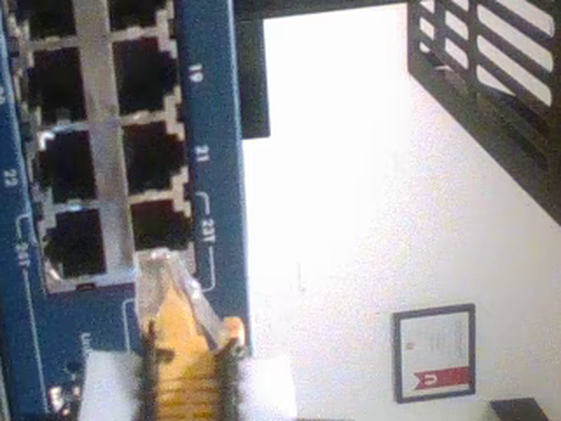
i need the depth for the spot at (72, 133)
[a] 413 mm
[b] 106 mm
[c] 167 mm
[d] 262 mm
c
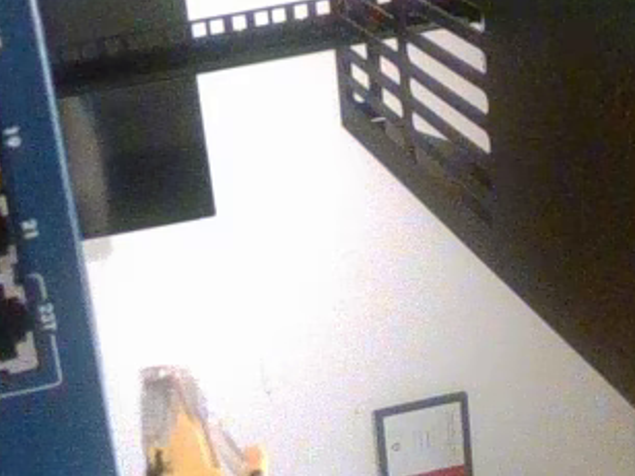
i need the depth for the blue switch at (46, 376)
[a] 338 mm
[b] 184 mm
b
